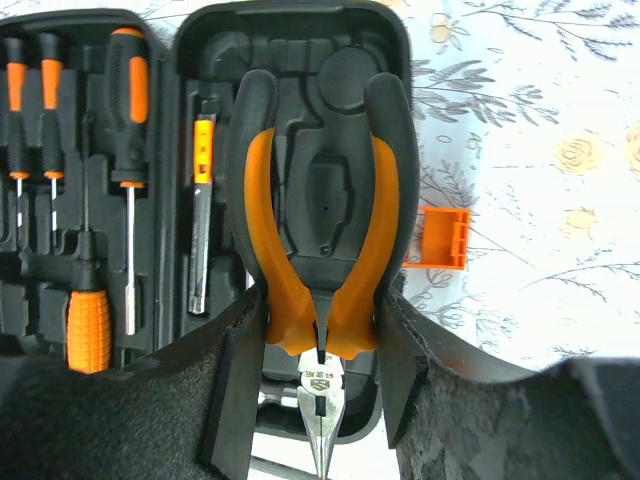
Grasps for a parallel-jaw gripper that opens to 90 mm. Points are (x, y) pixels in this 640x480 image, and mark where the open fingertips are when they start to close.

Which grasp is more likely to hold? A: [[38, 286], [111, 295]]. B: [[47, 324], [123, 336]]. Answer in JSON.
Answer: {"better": "B", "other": "slips"}

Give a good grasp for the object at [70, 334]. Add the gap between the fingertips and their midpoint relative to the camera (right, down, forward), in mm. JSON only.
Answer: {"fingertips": [[61, 325], [108, 329]], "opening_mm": 39, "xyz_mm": [-167, 58, 271]}

